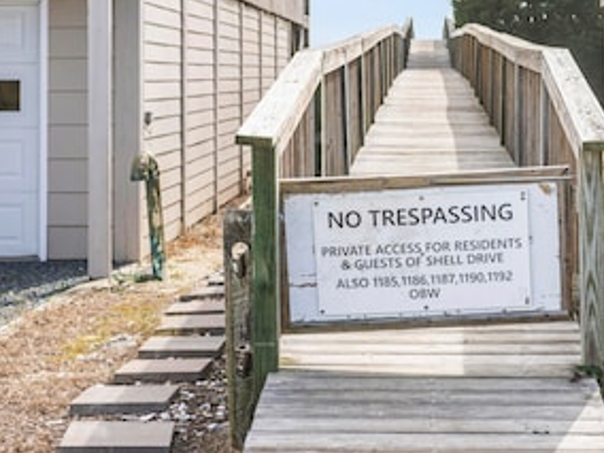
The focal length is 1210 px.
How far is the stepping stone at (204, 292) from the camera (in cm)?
877.3
